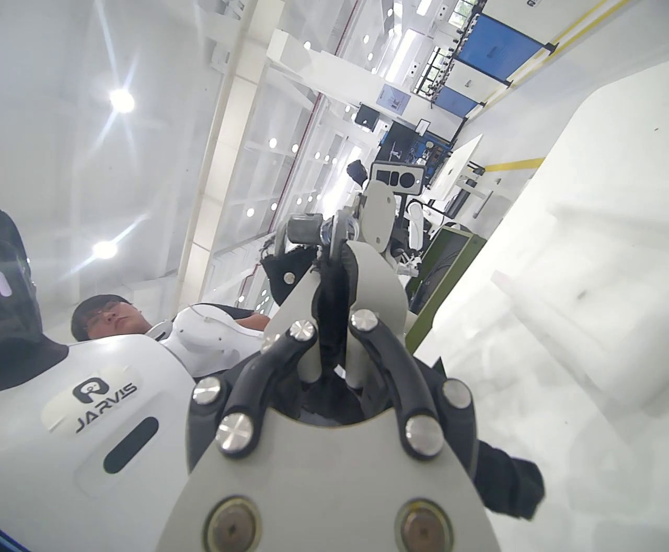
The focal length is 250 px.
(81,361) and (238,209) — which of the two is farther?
(238,209)

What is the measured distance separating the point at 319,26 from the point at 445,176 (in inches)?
169.53

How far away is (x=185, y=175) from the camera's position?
13.445 feet

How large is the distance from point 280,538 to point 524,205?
0.63 m

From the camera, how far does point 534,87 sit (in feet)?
9.06

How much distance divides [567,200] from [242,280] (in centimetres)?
613.0

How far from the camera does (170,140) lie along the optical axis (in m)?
3.62

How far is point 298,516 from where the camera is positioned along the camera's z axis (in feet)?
0.15

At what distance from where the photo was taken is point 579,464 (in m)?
0.20

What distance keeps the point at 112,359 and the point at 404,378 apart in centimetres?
41.0

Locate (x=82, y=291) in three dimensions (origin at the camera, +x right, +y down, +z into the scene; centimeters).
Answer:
(-361.9, 38.4, 341.0)

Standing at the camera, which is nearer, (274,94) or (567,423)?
(567,423)

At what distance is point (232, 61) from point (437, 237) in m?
4.48

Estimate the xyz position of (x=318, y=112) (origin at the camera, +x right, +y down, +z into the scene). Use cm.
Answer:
(-31.8, -352.5, 569.7)

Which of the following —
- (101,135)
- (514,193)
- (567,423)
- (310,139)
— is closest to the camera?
(567,423)

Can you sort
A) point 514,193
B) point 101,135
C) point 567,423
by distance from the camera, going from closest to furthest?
point 567,423
point 514,193
point 101,135

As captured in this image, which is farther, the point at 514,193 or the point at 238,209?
the point at 238,209

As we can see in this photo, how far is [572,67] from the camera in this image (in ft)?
6.91

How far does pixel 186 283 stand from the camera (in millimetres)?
4761

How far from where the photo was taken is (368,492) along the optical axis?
0.162ft

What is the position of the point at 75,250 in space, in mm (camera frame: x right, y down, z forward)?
(-3418, -203, 3115)

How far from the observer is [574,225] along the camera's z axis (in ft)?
1.12

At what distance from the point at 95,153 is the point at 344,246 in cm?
422.9
